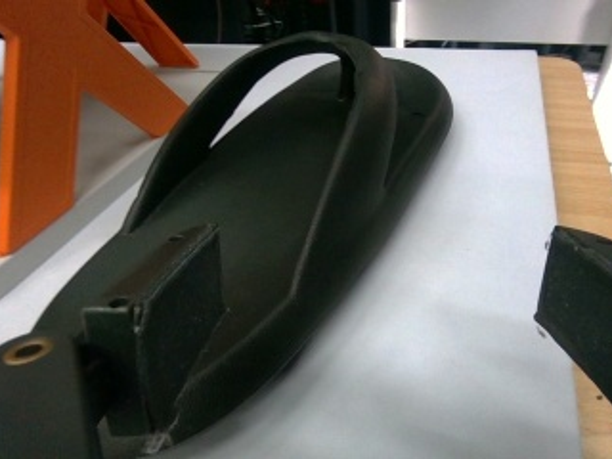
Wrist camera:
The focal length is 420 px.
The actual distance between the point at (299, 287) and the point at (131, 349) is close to 0.079 m.
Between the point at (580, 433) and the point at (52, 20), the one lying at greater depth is the point at (52, 20).
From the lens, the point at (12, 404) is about 0.053 m away.
